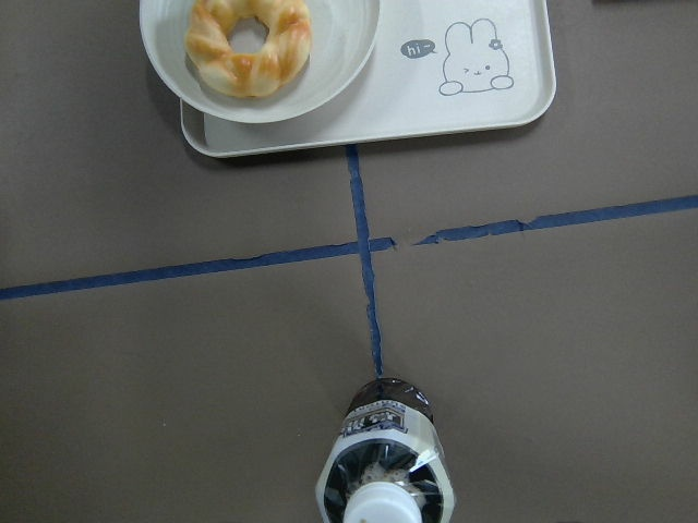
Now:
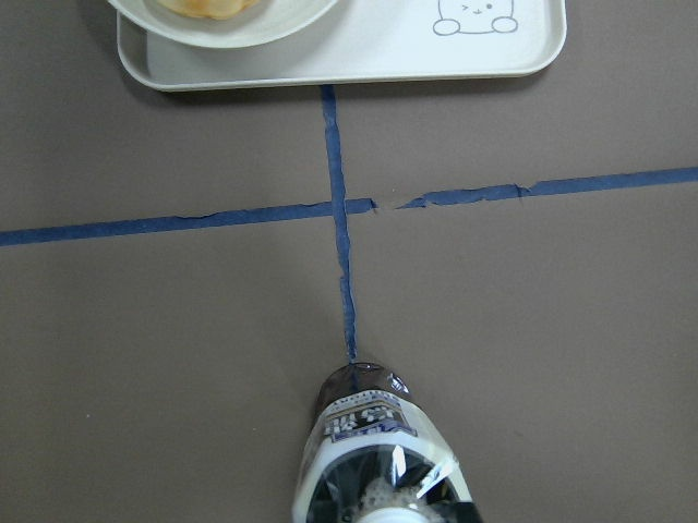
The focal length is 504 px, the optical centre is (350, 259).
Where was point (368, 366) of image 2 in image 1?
[393, 381]
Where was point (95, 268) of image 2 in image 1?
[167, 304]
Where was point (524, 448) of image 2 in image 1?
[534, 453]
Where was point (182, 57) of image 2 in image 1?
[232, 129]
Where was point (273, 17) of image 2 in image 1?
[304, 92]
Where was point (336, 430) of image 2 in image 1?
[348, 430]
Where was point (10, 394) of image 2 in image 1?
[103, 408]
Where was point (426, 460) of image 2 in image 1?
[412, 450]
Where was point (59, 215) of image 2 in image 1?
[139, 261]
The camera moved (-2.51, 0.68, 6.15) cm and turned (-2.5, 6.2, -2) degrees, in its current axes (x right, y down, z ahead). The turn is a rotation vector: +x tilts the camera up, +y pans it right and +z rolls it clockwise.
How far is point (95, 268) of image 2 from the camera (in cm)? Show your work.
Match in image 1: (167, 304)
Lens distortion: small
Without the rotation = (167, 304) rotated by (2.5, -6.2, 2) degrees = (102, 276)
Disparity in y = 276 - 268 = 8 px, too small to triangulate
Estimated depth ~ 34.8 cm
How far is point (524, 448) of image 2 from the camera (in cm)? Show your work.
Match in image 1: (534, 453)
Lens distortion: small
Without the rotation = (534, 453) rotated by (2.5, -6.2, 2) degrees = (466, 428)
Disparity in x = 466 - 524 = -58 px
Pixels from centre = 466 - 350 = 116 px
Depth = (focal length * move right - pixels from centre * move ahead) / disparity = (504 * (-2.51) - 116 * 6.15) / (-58) = (-1265.04 - 713.4) / (-58) = -1978.44 / (-58) = 34.1 cm
